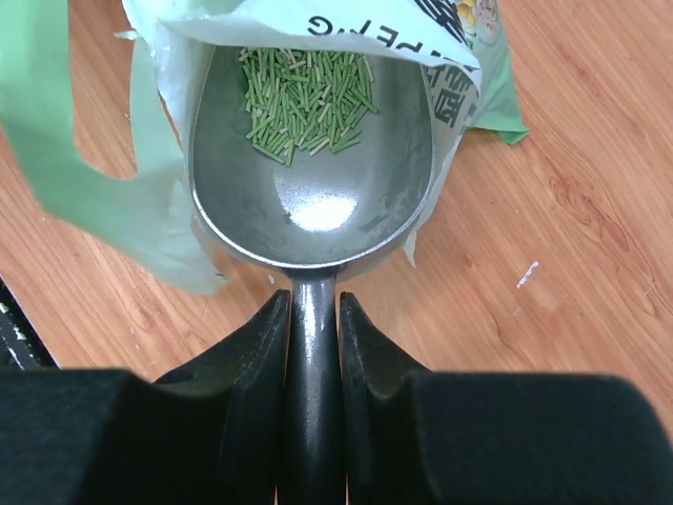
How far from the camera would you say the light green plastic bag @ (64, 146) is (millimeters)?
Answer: 127 millimeters.
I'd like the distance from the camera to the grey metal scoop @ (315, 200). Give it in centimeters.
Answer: 16.2 centimeters.
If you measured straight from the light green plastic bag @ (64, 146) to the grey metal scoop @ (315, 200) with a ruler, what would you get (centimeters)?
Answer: 8.6 centimeters.
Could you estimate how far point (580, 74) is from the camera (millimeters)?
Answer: 337 millimeters.
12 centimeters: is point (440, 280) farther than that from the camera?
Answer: Yes.
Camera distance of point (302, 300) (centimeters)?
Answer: 12.7 centimeters.
